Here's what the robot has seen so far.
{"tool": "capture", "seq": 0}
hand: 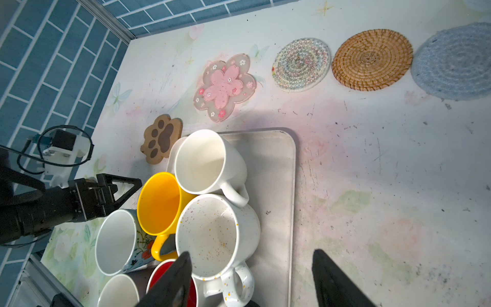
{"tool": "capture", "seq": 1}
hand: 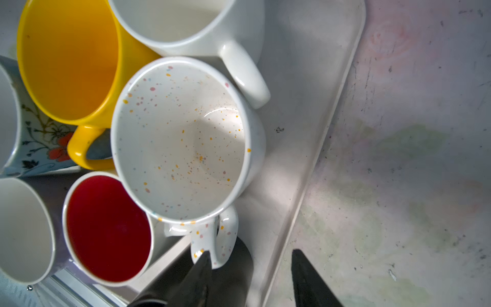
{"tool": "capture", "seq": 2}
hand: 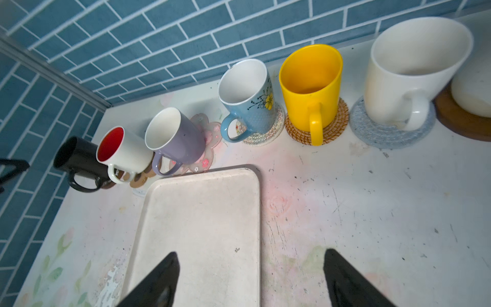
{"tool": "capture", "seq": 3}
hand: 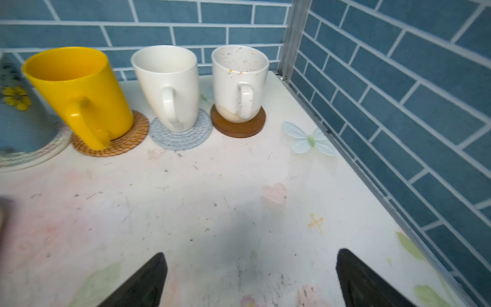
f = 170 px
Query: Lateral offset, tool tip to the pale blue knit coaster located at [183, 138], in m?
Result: 0.108 meters to the left.
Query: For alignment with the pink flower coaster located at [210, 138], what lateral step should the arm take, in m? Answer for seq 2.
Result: 0.085 meters to the left.
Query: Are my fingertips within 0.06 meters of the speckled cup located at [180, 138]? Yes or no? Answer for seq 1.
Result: No.
